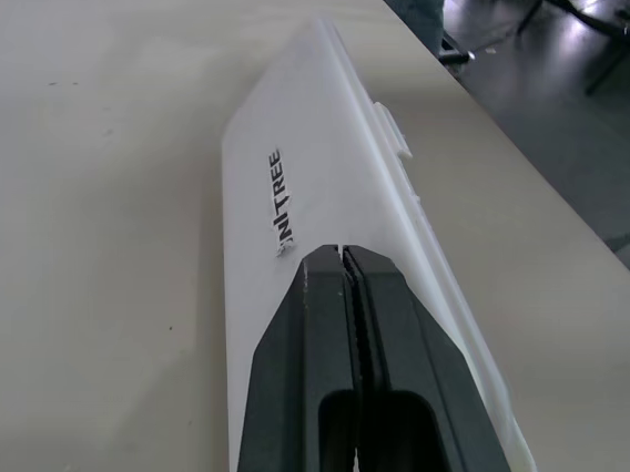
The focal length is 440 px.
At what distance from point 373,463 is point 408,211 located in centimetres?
6.2

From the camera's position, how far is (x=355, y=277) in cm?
7.9

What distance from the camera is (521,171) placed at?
0.854ft

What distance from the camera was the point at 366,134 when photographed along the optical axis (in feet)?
0.431

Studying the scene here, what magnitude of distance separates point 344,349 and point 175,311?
147 millimetres

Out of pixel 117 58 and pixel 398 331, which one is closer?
pixel 398 331

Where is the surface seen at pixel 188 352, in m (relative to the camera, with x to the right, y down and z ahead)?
(-0.053, 0.049, 0.180)

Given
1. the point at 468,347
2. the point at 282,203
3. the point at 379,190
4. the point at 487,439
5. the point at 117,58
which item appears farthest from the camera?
the point at 117,58

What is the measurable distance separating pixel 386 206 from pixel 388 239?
0.010 metres

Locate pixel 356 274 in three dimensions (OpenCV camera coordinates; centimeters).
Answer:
(0.7, 0.7, 7.9)

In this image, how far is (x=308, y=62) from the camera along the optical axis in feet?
0.580

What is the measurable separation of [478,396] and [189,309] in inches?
6.07

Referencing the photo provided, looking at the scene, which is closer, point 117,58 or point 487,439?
point 487,439

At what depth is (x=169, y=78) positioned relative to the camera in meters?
0.335

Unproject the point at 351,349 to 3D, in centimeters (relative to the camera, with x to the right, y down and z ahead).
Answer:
(0.5, 1.7, 6.6)

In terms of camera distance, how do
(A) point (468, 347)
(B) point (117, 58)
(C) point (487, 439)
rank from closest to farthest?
(C) point (487, 439) → (A) point (468, 347) → (B) point (117, 58)

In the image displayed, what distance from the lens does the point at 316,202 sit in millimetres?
133

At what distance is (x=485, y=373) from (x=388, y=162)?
0.203 ft

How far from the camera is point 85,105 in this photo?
313 millimetres

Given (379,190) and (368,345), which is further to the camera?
(379,190)

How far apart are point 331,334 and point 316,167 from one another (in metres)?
0.085

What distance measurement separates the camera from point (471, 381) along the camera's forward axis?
2.46 inches

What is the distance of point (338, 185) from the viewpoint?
0.423 ft
